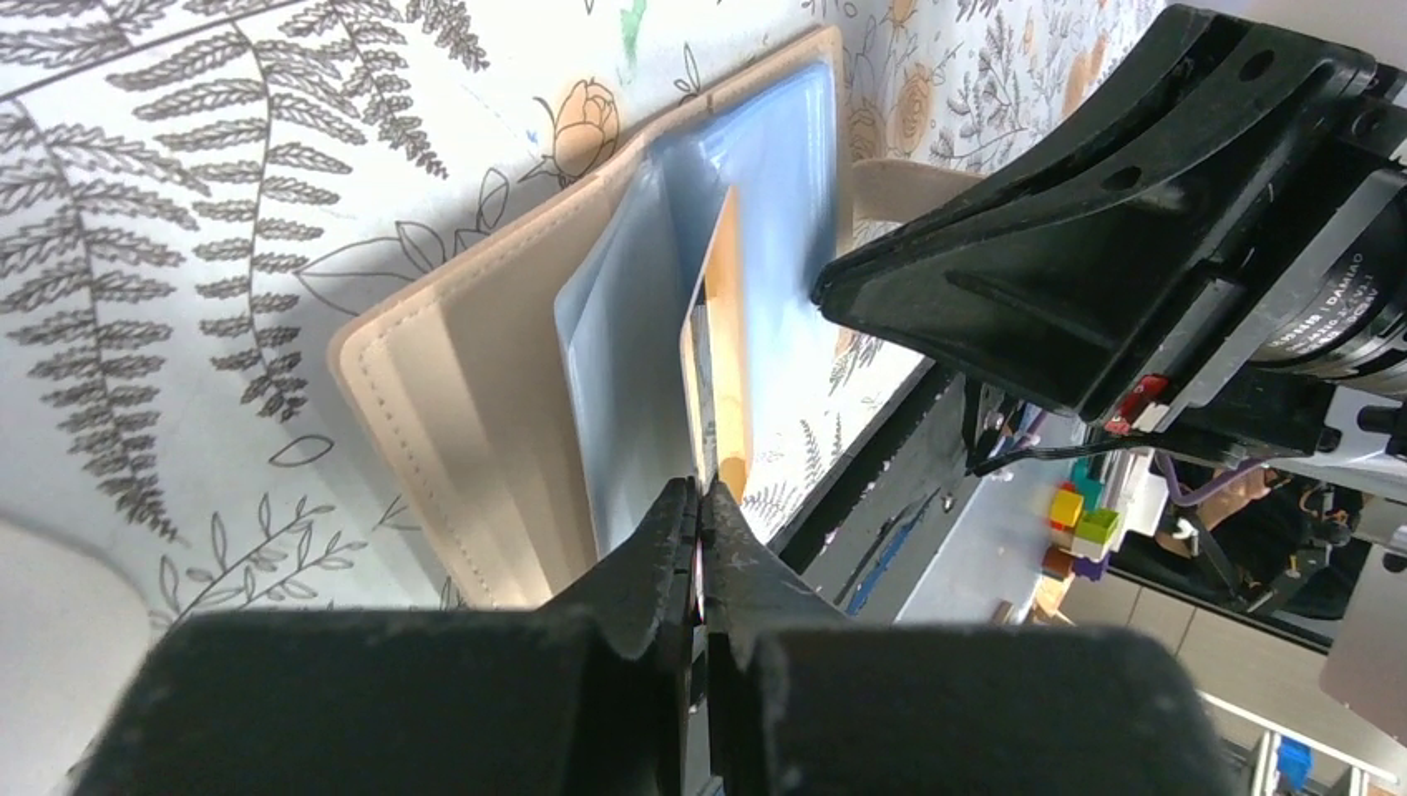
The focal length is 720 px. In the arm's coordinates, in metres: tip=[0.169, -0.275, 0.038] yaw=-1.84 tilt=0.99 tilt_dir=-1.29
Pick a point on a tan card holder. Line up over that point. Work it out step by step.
Tan card holder: pixel (447, 360)
Spot straight below the gripper: (641, 472)
Error right in the image ~ -0.039 m
Error up in the image ~ 0.036 m
Image right, in the arm's axes = (cos(yaw), sin(yaw)) = (cos(-1.84), sin(-1.84)) = (-0.266, -0.964)
Image up, in the arm's axes = (-sin(yaw), cos(yaw)) = (0.964, -0.266)
Move = error right * image right + error up * image up = -0.039 * (-0.266, -0.964) + 0.036 * (0.964, -0.266) = (0.045, 0.028) m
Goal = tip + move = (0.169, -0.275) + (0.045, 0.028) = (0.214, -0.247) m
Distance to move = sqrt(0.045**2 + 0.028**2) = 0.053 m
Already lined up (within 0.02 m)? 0.053 >= 0.02, so no
